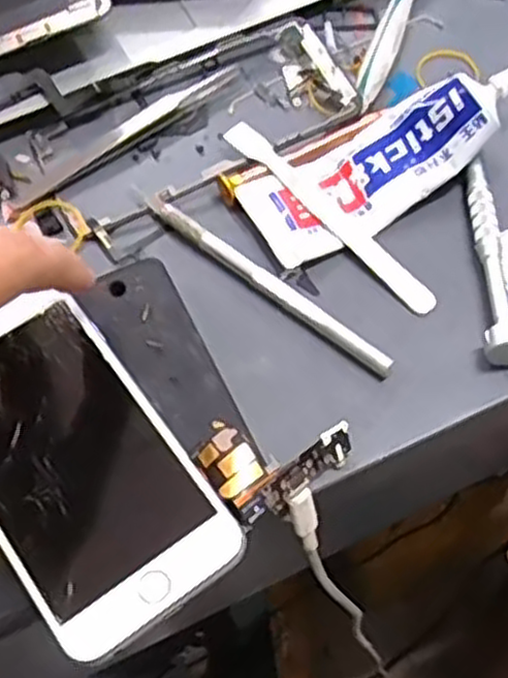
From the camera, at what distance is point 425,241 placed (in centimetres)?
32.8

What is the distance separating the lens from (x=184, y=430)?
0.282m

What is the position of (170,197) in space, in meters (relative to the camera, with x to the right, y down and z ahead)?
(-0.034, -0.060, 0.349)

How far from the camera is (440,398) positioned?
29.7 cm

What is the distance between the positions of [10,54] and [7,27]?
0.013m

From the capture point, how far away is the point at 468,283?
31.6 centimetres

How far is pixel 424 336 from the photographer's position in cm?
31.2

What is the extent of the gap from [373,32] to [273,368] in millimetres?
183

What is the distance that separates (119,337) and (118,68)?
0.478 feet

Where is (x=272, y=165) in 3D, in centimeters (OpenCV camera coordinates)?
(1.0, -7.4, 34.4)

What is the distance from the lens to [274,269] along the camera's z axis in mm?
326

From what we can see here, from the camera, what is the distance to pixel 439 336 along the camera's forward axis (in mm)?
310

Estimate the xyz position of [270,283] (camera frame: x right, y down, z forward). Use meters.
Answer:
(0.008, -0.022, 0.322)

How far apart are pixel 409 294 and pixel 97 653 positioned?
7.03 inches

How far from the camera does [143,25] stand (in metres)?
0.390

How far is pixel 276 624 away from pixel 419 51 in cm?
52.8

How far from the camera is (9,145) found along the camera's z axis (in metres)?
0.373

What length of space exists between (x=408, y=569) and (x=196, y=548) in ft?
2.238
